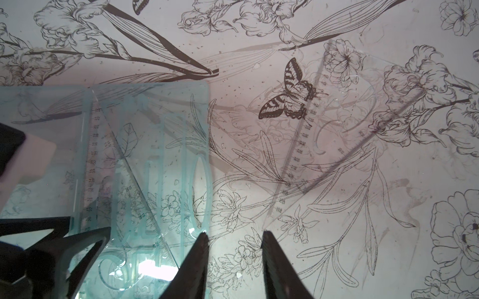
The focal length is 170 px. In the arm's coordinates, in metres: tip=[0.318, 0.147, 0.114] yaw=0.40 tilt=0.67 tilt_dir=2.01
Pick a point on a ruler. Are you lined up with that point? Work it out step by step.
Ruler: pixel (320, 153)
Spot straight below the gripper: (238, 212)
Gap right in the picture ≈ 0.099 m
Gap up in the picture ≈ 0.065 m
Picture right, in the arm's axes = (cos(yaw), sin(yaw)) = (cos(0.40), sin(0.40)) = (0.921, 0.389)
Picture up, in the arm's axes = (-sin(yaw), cos(yaw)) = (-0.389, 0.921)
Move = gap right × picture right + gap up × picture up = 0.099 × (0.921, 0.389) + 0.065 × (-0.389, 0.921) = (0.066, 0.098) m
Goal = tip + move = (0.318, 0.147) + (0.066, 0.098) = (0.384, 0.245) m
Distance to move = √(0.066² + 0.098²) = 0.118 m
Lined up (within 0.02 m)? 0.118 ≥ 0.02, so no
